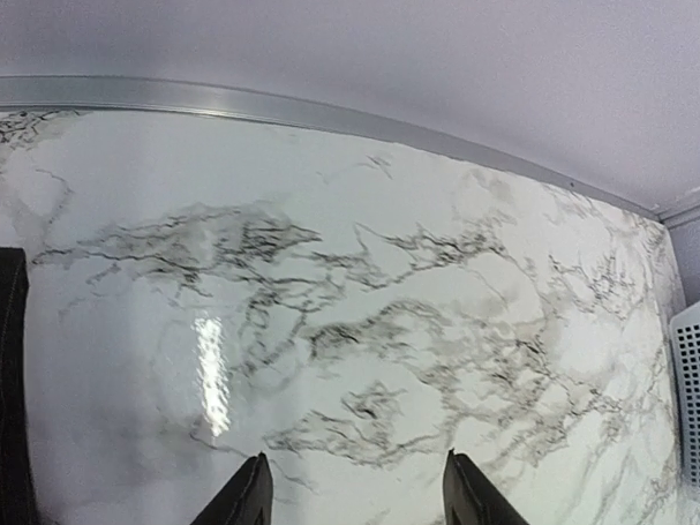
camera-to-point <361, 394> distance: 0.181 metres.
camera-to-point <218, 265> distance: 0.167 metres.
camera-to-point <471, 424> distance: 0.206 metres.
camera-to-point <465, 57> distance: 0.201 metres.
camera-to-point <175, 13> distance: 0.145 metres.
